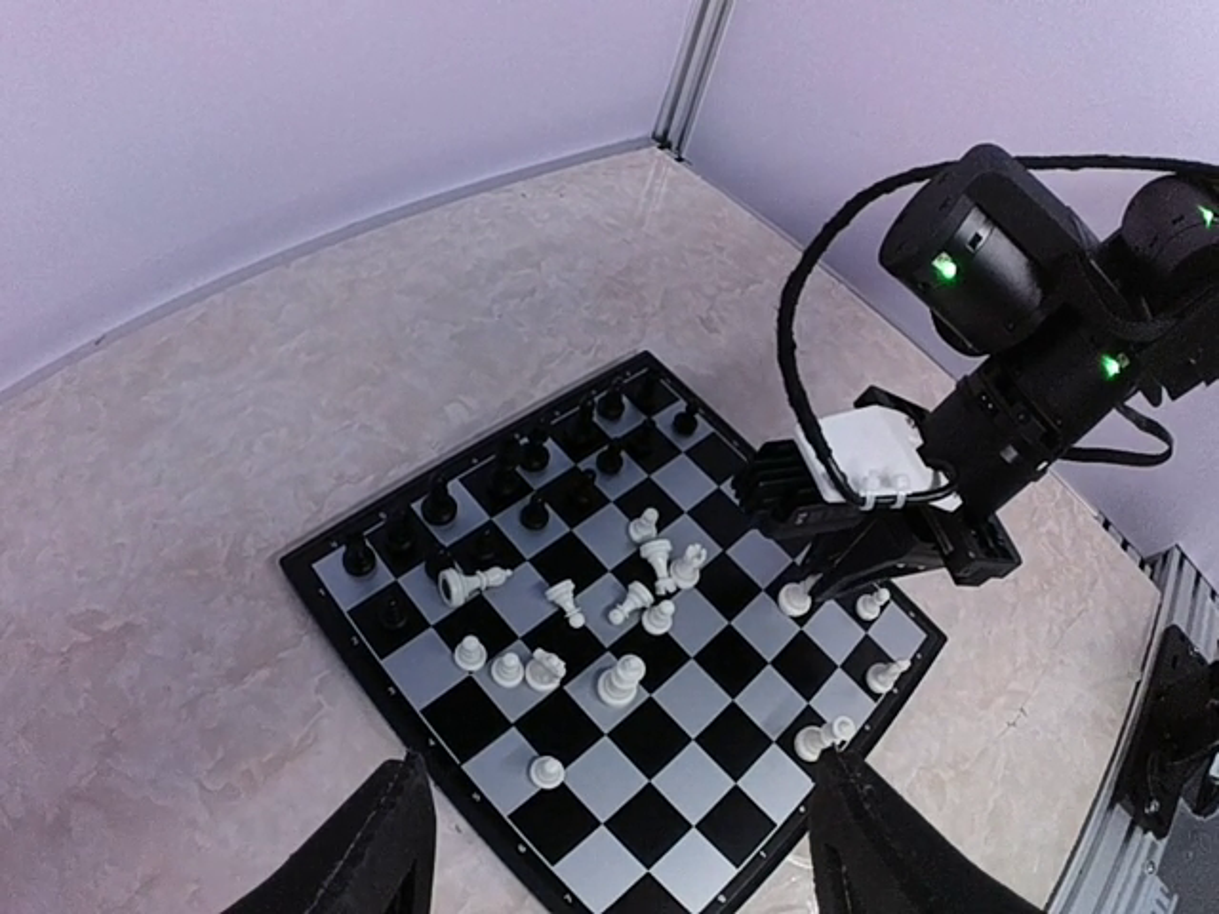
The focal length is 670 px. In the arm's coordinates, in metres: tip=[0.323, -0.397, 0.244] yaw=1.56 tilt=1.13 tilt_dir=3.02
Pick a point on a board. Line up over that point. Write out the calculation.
Board: pixel (675, 810)
Where the gripper would land: (511, 864)
Gap right in the image ≈ 0.077 m
Gap up in the image ≈ 0.028 m
Image right, in the arm's axes = (cos(yaw), sin(yaw)) = (cos(1.56), sin(1.56)) = (0.011, 1.000)
Image up, in the arm's axes = (-sin(yaw), cos(yaw)) = (-1.000, 0.011)
Move = gap right · image right + gap up · image up = 0.077 · (0.011, 1.000) + 0.028 · (-1.000, 0.011) = (-0.027, 0.077) m
New position = tip + move = (0.323, -0.397) + (-0.027, 0.077) = (0.296, -0.320) m
Distance to move = √((-0.027)² + 0.077²) = 0.082 m
Lined up before moving (within 0.02 m)? 0.082 ≥ 0.02, so no
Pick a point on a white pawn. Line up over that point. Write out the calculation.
White pawn: pixel (619, 680)
Where the gripper would land: (511, 864)
Gap right in the image ≈ 0.046 m
Gap up in the image ≈ 0.088 m
Image right, in the arm's axes = (cos(yaw), sin(yaw)) = (cos(1.56), sin(1.56)) = (0.011, 1.000)
Image up, in the arm's axes = (-sin(yaw), cos(yaw)) = (-1.000, 0.011)
Move = gap right · image right + gap up · image up = 0.046 · (0.011, 1.000) + 0.088 · (-1.000, 0.011) = (-0.087, 0.047) m
New position = tip + move = (0.323, -0.397) + (-0.087, 0.047) = (0.236, -0.350) m
Distance to move = √((-0.087)² + 0.047²) = 0.099 m
Lined up before moving (within 0.02 m)? 0.099 ≥ 0.02, so no
